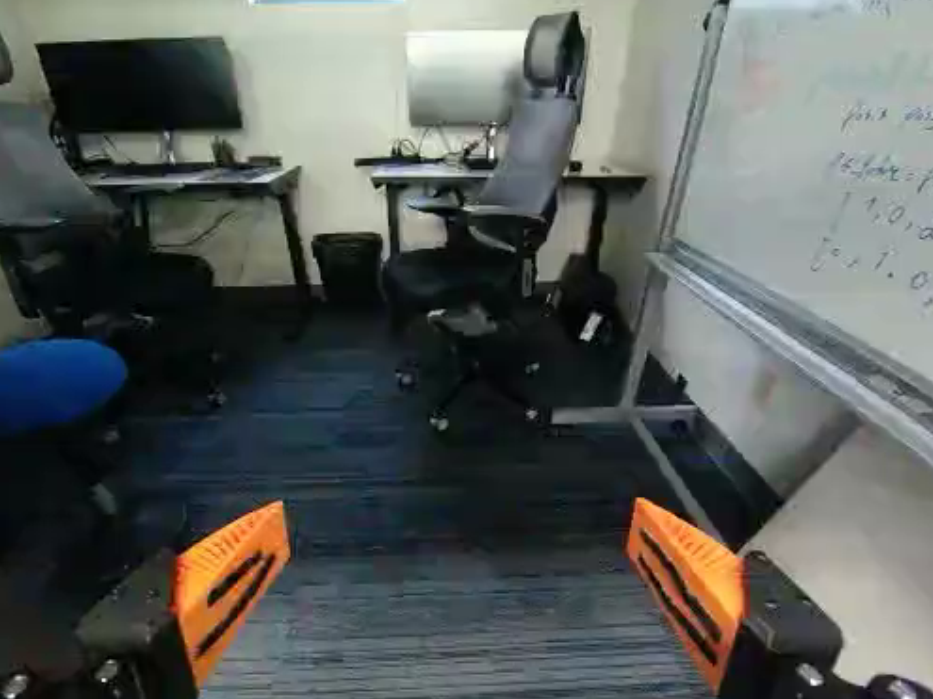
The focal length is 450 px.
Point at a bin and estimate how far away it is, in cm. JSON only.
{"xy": [345, 268], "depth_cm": 248.5}
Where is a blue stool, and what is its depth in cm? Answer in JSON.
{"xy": [32, 385], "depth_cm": 85.8}
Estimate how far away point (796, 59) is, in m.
0.81
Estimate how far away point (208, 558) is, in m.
0.14
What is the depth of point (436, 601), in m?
1.13
